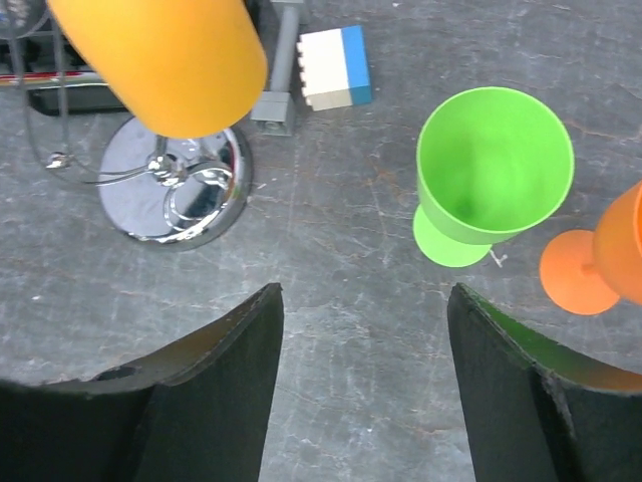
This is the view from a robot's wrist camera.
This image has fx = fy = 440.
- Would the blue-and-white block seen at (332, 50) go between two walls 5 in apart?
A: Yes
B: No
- A
